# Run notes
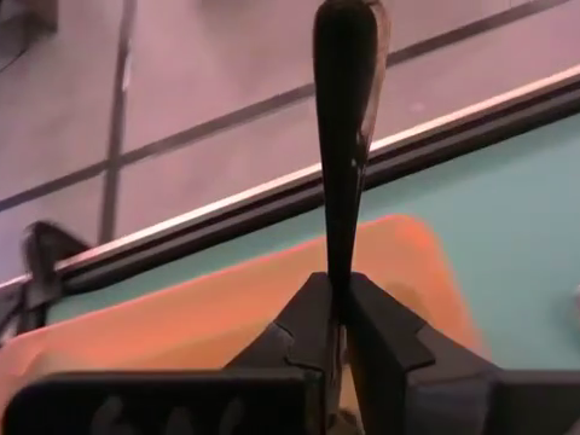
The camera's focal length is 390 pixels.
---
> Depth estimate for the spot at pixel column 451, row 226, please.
0.9 ft
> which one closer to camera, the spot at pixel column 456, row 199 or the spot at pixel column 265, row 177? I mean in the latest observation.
the spot at pixel column 456, row 199
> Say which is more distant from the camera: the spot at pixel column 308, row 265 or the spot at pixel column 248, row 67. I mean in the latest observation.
the spot at pixel column 248, row 67
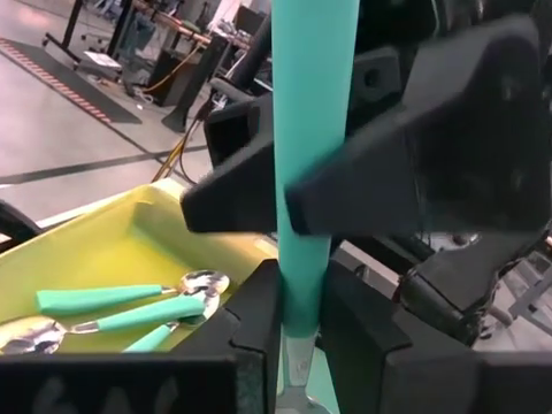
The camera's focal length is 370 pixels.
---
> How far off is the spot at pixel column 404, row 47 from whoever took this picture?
0.5 ft
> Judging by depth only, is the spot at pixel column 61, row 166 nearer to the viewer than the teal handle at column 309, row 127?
no
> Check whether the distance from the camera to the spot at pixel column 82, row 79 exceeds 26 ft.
no
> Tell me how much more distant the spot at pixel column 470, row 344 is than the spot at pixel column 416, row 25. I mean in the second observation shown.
0.8 ft
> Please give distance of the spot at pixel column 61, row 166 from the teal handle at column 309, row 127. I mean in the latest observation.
7.7 ft
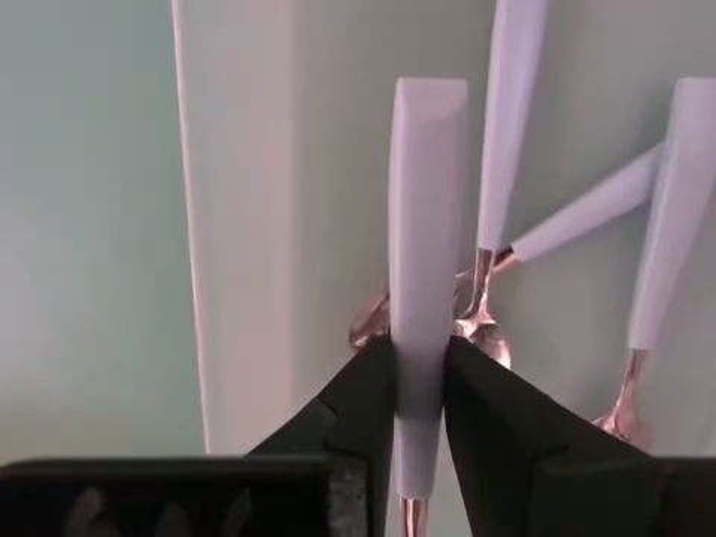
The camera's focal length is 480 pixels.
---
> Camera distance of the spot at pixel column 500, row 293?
0.6 ft
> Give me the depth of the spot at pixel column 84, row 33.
0.6 ft
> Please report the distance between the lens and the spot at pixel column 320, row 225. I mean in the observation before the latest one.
0.3 ft
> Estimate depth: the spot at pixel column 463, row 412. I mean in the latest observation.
0.3 ft
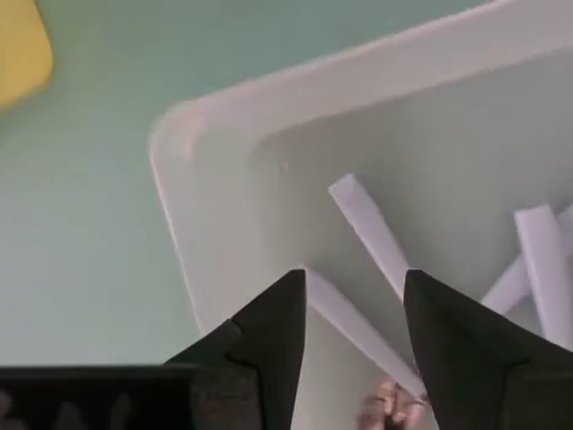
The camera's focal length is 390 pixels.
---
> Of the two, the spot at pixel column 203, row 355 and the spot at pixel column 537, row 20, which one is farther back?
the spot at pixel column 537, row 20
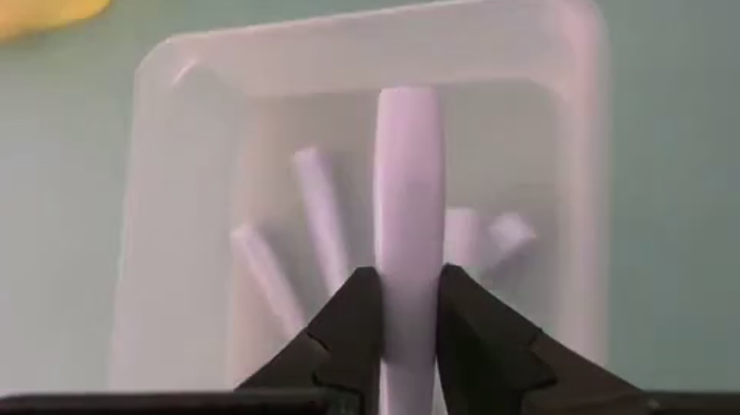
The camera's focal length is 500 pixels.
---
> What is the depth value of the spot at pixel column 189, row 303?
0.9 ft
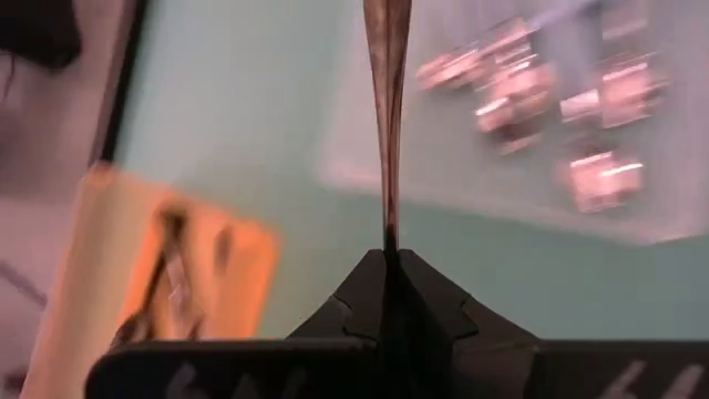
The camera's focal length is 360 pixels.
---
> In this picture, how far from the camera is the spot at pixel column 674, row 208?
0.7 ft
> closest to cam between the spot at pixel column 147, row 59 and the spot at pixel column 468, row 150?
the spot at pixel column 468, row 150
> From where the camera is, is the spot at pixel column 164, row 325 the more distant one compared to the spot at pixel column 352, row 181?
yes
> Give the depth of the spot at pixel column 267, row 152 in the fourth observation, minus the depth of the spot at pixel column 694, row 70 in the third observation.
0.2 ft
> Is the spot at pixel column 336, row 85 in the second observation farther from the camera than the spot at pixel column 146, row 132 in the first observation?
no
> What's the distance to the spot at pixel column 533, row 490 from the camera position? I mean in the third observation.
0.2 ft
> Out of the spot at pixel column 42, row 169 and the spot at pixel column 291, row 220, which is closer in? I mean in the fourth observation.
the spot at pixel column 291, row 220
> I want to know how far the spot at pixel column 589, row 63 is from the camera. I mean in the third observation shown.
0.5 ft
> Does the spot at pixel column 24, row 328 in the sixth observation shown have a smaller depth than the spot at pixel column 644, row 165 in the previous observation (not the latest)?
no
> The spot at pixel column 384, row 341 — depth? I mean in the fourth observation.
0.6 ft
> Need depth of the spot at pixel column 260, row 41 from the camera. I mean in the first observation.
6.1 ft
